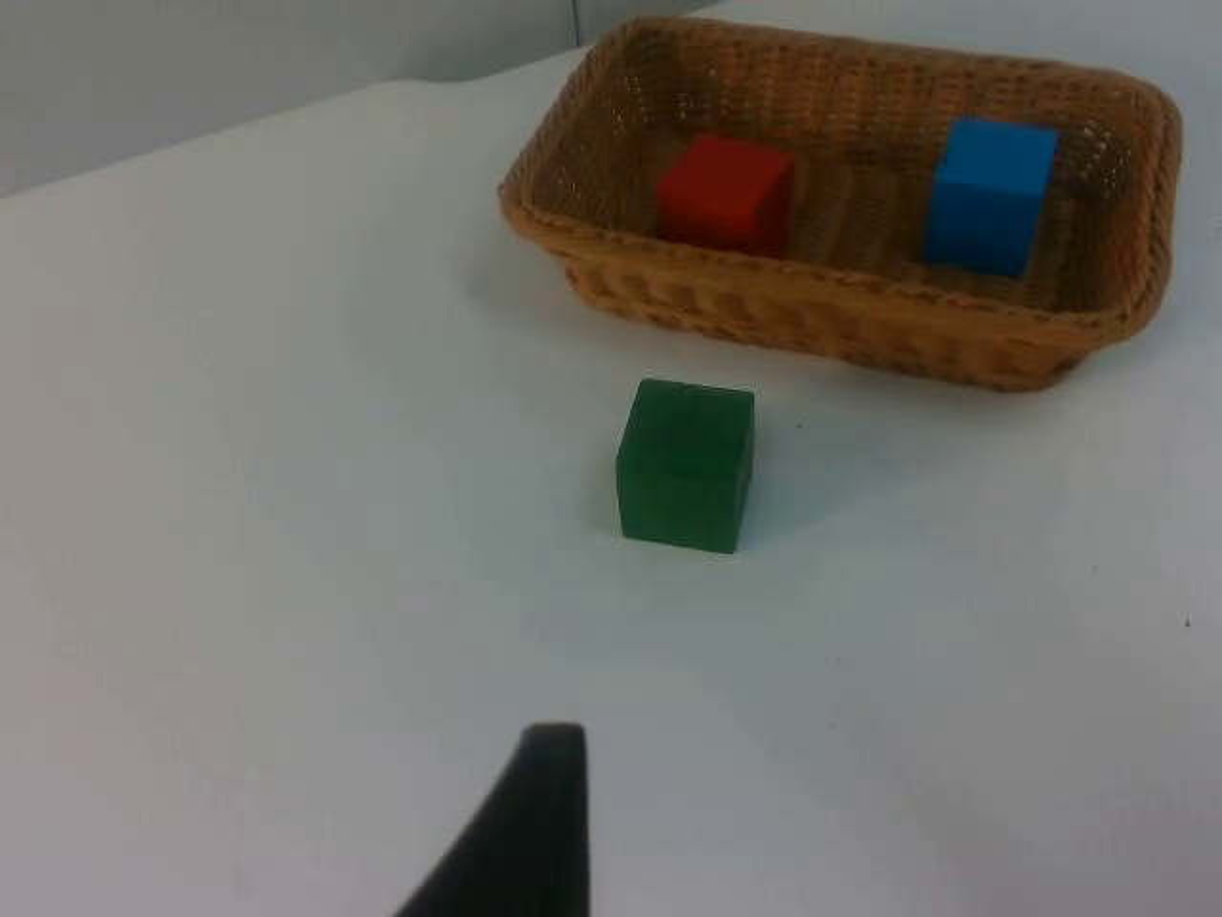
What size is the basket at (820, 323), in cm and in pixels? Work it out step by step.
Actual span ~ 29.4 cm
Edges: (514, 162), (1173, 244)
Span in the image = sqrt((1173 - 514)**2 + (244 - 162)**2) = 664 px
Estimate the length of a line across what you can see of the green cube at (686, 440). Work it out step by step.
Actual span ~ 6.7 cm
Edges: (674, 545), (694, 384)
Span in the image = sqrt((694 - 674)**2 + (545 - 384)**2) = 162 px
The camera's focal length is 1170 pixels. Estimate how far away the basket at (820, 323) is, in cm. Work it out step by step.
Distance = focal length * actual span / span in the image = 1170 * 29.4 / 664 = 51.8 cm
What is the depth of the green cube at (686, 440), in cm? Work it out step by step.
Distance = focal length * actual span / span in the image = 1170 * 6.7 / 162 = 48.4 cm
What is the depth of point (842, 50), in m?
0.611
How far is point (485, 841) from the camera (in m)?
0.090
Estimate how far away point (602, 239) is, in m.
0.521
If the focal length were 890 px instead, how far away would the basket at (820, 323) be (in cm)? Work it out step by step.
Distance = focal length * actual span / span in the image = 890 * 29.4 / 664 = 39.4 cm
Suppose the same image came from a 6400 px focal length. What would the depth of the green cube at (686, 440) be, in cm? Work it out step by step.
Distance = focal length * actual span / span in the image = 6400 * 6.7 / 162 = 264.7 cm
